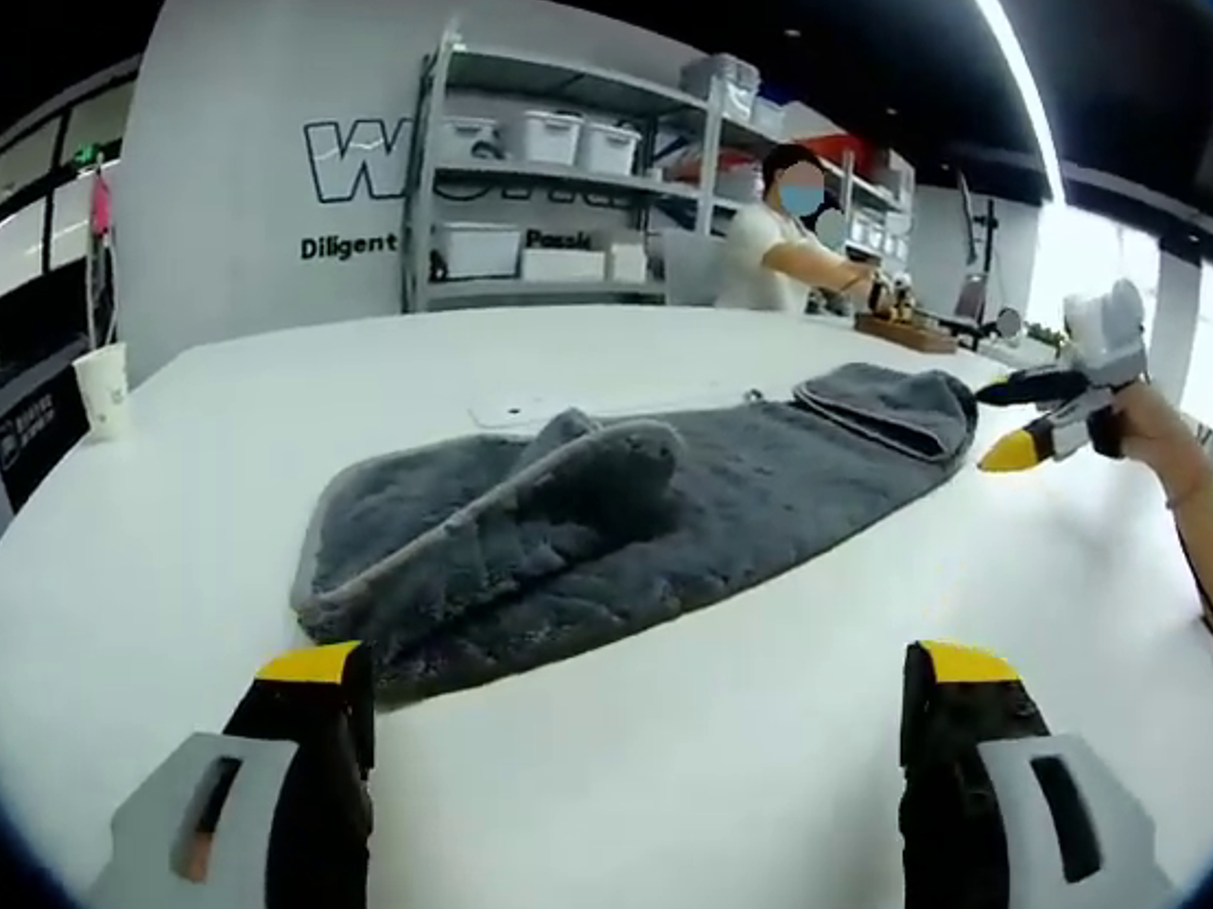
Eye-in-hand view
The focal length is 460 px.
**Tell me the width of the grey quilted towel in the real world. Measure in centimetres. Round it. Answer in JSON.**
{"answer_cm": 8}

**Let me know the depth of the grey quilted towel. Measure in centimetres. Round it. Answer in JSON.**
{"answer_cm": 15}

